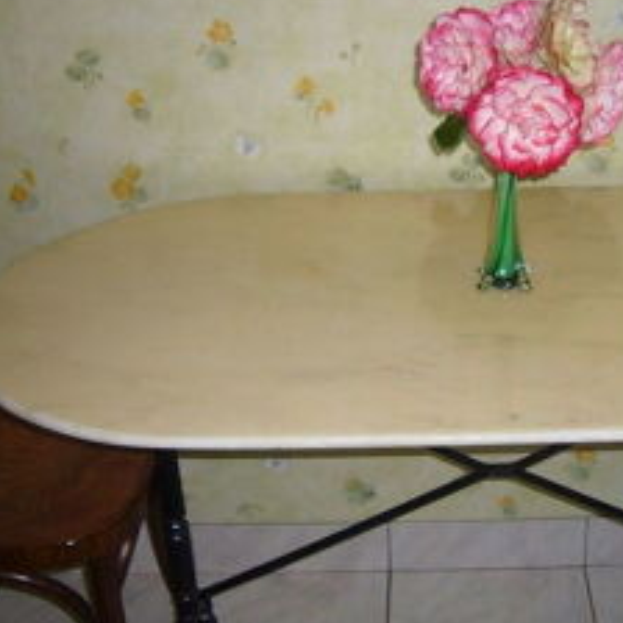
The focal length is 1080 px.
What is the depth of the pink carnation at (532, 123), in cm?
114.3
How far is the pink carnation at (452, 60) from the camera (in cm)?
115.1
